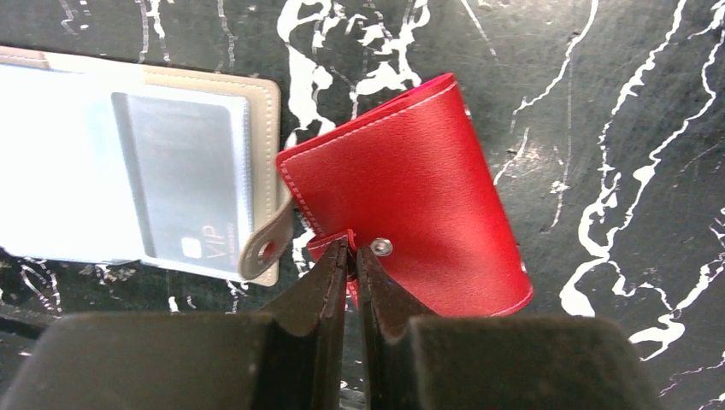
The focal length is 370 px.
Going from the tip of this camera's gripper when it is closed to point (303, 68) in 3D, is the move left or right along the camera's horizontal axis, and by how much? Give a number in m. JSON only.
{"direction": "left", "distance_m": 0.018}

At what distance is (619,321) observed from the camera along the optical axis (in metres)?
0.182

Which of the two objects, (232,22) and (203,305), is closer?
(232,22)

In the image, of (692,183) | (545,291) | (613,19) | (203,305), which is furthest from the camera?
(203,305)

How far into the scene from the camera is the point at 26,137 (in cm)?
17.1

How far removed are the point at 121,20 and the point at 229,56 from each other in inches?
1.80

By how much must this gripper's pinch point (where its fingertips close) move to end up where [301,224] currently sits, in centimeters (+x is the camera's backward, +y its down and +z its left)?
(-3.1, -1.0, 2.4)

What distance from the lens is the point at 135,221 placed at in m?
0.183

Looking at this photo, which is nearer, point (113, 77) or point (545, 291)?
point (113, 77)

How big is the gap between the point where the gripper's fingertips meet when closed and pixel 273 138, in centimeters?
5.8

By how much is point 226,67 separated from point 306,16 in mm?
39

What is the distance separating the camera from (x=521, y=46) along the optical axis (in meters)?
0.132

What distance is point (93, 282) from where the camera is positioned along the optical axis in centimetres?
22.1

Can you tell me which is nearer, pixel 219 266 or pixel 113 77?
pixel 113 77

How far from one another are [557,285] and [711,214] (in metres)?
0.066

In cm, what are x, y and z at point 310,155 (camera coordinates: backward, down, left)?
(-13.9, -2.0, 1.7)

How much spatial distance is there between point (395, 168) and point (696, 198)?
12.5 centimetres

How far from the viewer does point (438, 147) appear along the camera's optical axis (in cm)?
13.2

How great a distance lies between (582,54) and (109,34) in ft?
0.604

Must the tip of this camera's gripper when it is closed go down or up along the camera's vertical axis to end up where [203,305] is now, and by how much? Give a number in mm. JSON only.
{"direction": "down", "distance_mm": 39}

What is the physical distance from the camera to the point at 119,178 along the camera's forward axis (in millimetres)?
174

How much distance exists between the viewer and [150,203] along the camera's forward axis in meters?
0.177

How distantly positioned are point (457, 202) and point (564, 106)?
55 mm

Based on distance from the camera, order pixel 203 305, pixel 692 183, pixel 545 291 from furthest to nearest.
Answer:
pixel 203 305
pixel 545 291
pixel 692 183

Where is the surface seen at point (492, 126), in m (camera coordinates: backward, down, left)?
(-0.147, -0.033, -0.054)

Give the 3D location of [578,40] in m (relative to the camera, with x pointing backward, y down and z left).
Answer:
(-0.129, -0.059, -0.078)

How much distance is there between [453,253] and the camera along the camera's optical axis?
0.149 metres
